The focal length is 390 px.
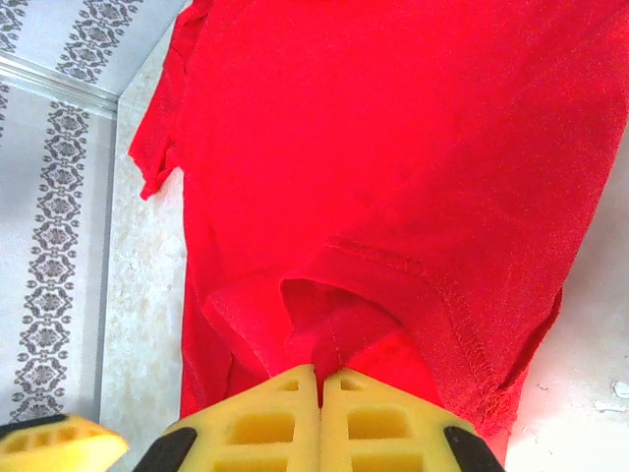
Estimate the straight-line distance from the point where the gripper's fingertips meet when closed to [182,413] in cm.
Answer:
36.9

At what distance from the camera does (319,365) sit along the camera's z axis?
0.09 meters

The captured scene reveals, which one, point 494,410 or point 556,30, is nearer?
point 494,410

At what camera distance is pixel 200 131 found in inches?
16.43

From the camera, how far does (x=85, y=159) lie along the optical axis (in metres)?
0.77

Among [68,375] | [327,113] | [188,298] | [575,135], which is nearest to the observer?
[575,135]

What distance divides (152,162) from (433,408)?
1.829 ft

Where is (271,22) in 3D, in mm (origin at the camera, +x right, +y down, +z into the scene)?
(-39, -200, 352)

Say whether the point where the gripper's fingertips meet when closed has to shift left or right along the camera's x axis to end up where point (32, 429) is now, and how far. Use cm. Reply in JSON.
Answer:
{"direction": "left", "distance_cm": 16.8}

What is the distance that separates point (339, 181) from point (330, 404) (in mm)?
217

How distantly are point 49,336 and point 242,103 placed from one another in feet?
1.84

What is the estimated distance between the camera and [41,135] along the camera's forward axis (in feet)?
2.38

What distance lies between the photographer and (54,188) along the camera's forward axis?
71.9 centimetres

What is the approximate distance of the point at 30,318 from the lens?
0.64 meters

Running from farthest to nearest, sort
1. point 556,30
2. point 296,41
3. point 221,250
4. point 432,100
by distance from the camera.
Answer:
point 221,250
point 296,41
point 432,100
point 556,30

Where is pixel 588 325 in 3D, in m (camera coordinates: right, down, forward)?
(0.124, 0.039, 0.173)

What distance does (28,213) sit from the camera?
67.9 centimetres

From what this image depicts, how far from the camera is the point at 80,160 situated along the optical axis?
0.76 metres

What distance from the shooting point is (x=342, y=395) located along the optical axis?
0.07 metres

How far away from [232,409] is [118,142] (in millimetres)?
792

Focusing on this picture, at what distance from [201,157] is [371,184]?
220 millimetres

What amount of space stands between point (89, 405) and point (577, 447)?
0.73 m

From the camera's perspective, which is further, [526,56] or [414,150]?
[414,150]

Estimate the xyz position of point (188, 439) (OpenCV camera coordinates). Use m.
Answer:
(-0.020, 0.031, 0.060)

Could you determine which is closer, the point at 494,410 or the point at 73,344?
the point at 494,410

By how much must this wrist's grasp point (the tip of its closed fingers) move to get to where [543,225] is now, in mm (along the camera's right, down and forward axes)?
(91, -41, 61)

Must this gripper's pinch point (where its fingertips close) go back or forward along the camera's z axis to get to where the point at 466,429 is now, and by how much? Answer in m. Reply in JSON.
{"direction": "back", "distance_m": 0.030}
